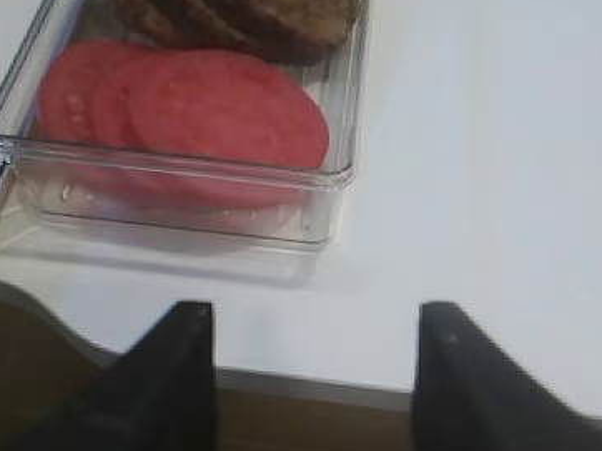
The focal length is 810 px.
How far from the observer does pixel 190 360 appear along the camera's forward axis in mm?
99

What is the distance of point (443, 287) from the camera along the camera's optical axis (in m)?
0.318

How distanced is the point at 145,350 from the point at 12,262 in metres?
0.236

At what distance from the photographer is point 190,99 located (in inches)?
12.91

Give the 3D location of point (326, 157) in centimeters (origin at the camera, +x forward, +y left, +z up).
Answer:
(34.9, -1.1, 2.9)

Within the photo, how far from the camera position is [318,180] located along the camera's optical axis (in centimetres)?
28.5

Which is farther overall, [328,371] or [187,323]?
[328,371]

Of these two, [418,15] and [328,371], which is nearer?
[328,371]

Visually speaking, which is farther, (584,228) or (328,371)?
(584,228)

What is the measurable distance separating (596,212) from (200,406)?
0.901ft

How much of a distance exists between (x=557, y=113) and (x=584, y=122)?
12 mm

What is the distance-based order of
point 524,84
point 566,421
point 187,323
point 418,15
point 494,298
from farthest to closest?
point 418,15
point 524,84
point 494,298
point 187,323
point 566,421

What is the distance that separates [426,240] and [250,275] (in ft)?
0.241

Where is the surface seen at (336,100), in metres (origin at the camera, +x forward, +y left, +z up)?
(0.369, -0.016, 0.057)

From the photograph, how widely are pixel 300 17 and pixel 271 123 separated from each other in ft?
0.185

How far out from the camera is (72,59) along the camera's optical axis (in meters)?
0.335

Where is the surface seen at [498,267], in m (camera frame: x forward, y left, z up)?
(0.324, -0.079, -0.017)

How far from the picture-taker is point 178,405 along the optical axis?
0.094 meters

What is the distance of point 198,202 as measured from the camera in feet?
1.008

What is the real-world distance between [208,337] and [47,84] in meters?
0.241

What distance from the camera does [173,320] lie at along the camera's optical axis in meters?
0.108

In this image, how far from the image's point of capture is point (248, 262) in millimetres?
321

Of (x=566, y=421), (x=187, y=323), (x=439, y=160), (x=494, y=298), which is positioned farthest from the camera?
(x=439, y=160)
